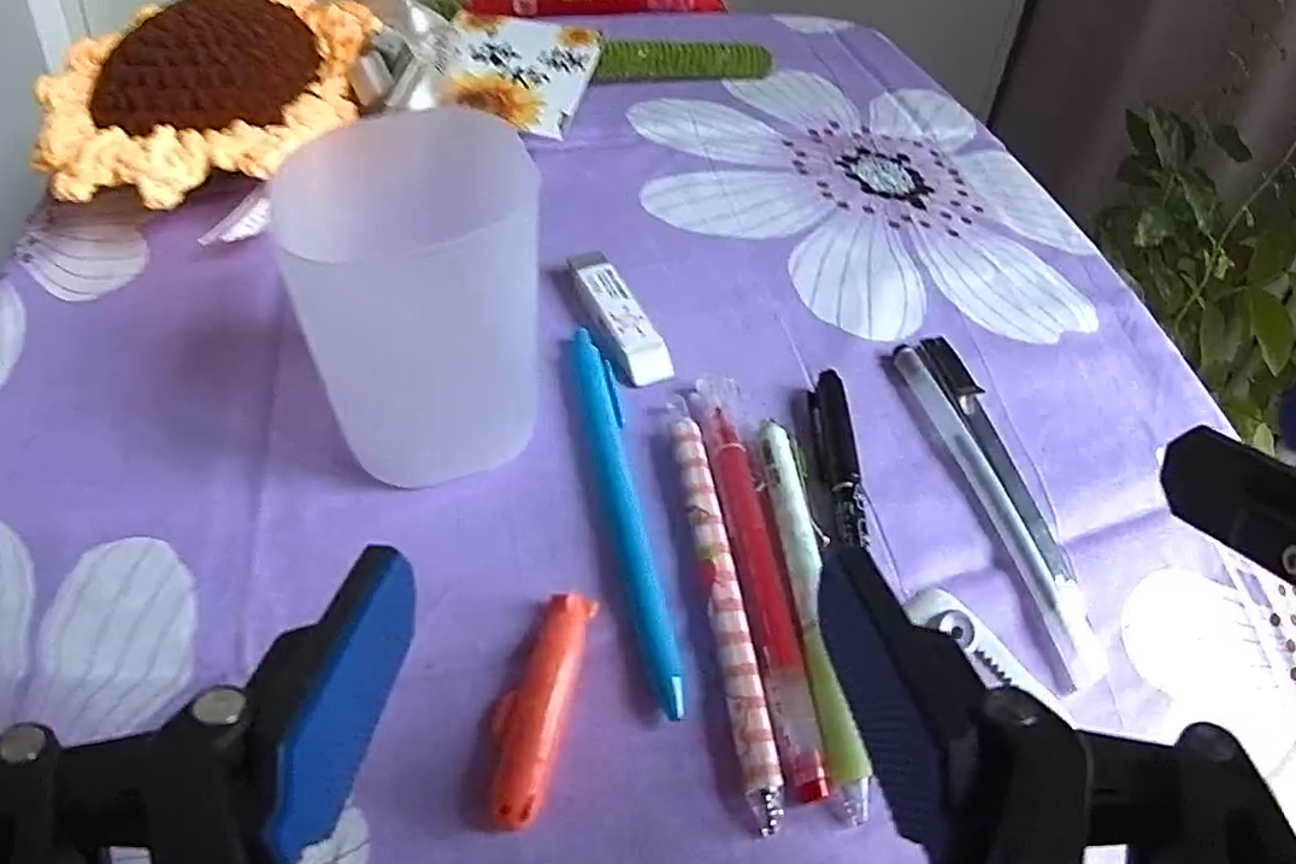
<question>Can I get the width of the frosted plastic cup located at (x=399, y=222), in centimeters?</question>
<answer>6.4 centimeters</answer>
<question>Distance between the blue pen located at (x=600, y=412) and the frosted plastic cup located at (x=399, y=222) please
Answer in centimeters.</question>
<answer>8.9 centimeters</answer>
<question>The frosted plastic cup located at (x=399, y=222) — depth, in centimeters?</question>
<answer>20.4 centimeters</answer>
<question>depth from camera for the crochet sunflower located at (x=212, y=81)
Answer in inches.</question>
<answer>11.5 inches</answer>
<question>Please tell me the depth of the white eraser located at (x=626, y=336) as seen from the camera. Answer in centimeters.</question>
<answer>26.5 centimeters</answer>
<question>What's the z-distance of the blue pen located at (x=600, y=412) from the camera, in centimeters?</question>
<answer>24.3 centimeters</answer>
